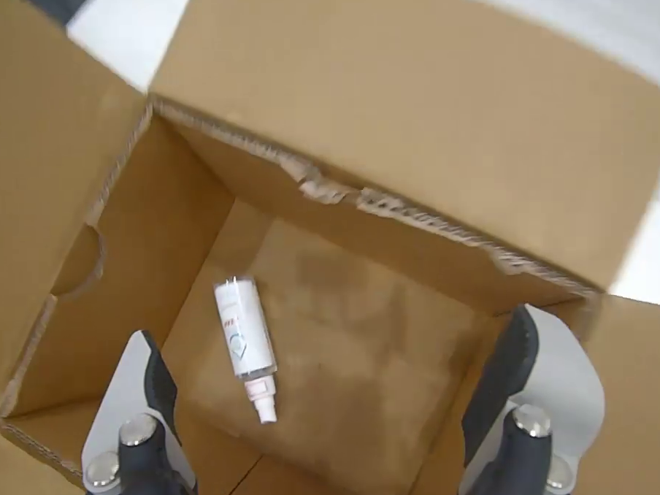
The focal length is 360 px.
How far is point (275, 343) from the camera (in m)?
0.35
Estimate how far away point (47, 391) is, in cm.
22.9
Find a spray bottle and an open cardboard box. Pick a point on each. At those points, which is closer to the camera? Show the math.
Spray bottle: at (245, 337), depth ≈ 31.5 cm
Open cardboard box: at (397, 93), depth ≈ 20.5 cm
Compare the depths: 20.5 < 31.5
Closer to the camera: open cardboard box
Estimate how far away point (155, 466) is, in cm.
7.2
